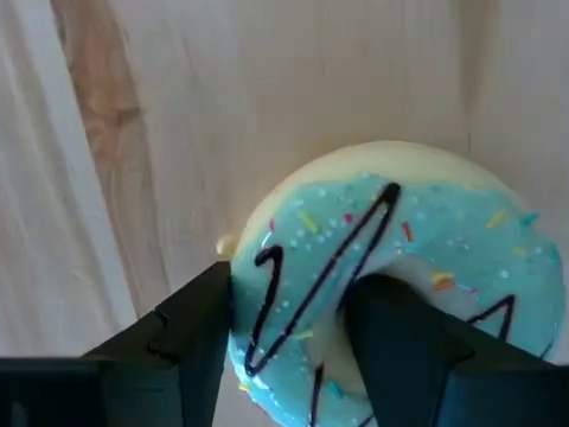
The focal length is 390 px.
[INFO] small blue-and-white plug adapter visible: NO
